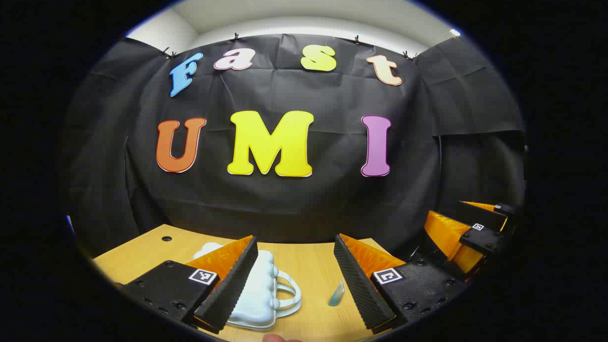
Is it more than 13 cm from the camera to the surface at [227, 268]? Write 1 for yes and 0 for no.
0
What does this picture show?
A fisheye view past a black and orange gripper shows a table with a pale blue bag-like object on it, in front of a black cloth backdrop with colourful letters.
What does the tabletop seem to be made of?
It seems to be made of light-coloured wood.
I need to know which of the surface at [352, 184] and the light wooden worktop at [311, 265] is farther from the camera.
the surface at [352, 184]
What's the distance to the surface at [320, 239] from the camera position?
approx. 58.5 cm
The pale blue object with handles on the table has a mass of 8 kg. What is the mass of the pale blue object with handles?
Its mass is 8 kg.
